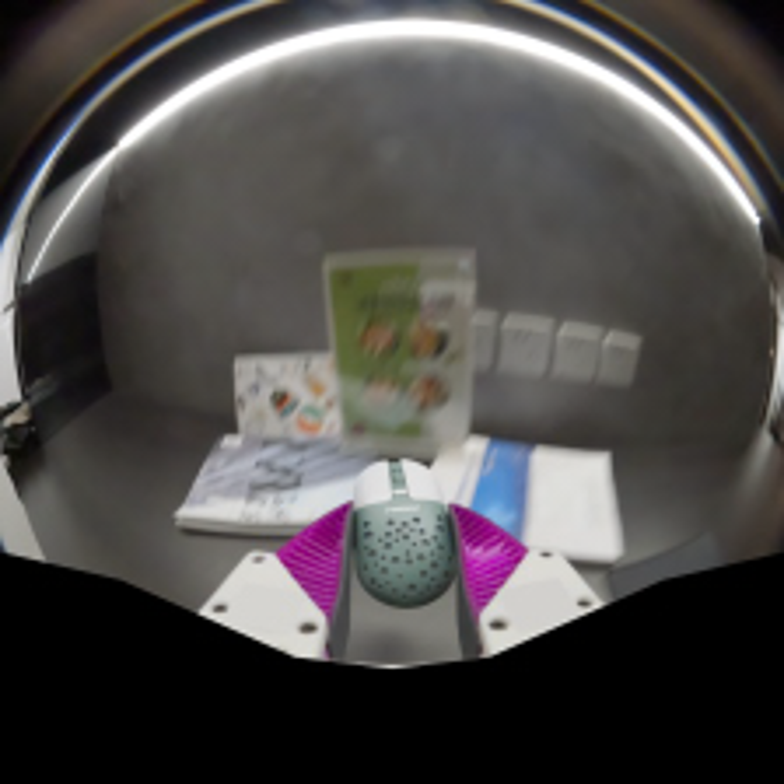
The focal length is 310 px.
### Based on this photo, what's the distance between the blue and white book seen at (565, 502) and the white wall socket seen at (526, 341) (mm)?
269 millimetres

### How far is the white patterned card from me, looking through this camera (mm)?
537 millimetres

